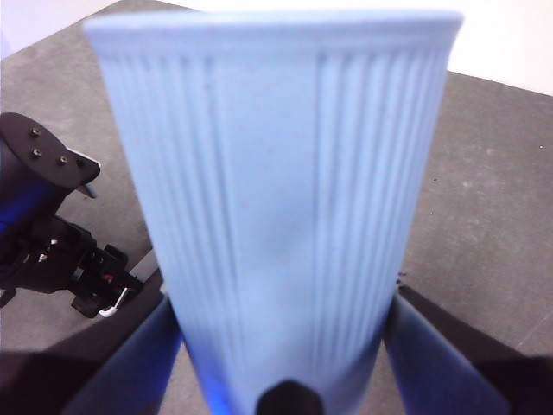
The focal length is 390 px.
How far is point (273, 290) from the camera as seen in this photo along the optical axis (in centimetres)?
7.9

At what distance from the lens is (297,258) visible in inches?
2.97

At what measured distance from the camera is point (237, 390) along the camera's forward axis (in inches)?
3.86

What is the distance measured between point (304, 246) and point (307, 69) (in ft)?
0.107

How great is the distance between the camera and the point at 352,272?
0.266 feet

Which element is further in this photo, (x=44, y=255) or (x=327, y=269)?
(x=44, y=255)

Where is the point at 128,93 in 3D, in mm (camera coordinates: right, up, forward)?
(-25, 18, 64)

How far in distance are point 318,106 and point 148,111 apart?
0.028m

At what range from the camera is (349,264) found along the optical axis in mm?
79

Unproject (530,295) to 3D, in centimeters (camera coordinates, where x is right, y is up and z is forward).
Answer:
(26.1, -9.4, 41.2)

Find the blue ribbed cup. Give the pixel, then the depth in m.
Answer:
[276, 191], 0.068 m

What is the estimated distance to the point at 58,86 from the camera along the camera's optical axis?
2.225 ft

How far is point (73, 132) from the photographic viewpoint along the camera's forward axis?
59.6 centimetres

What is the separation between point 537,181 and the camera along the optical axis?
0.521 meters

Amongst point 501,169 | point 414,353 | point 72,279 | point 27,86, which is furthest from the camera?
point 27,86

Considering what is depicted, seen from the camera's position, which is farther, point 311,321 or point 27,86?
point 27,86

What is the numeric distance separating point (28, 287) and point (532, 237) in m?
0.517

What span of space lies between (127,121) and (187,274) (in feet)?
0.109
